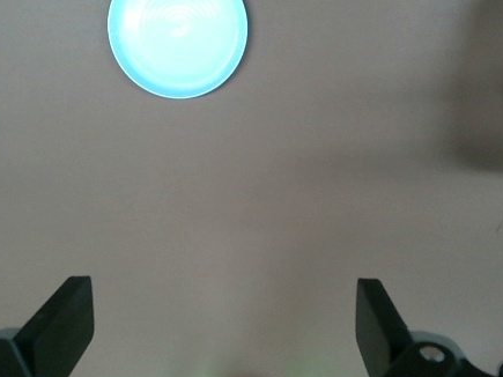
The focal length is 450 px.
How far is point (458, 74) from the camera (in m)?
0.606
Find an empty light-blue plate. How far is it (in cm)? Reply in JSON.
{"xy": [179, 27], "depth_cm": 59.7}
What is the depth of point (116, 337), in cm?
70.7
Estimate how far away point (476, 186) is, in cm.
63.8
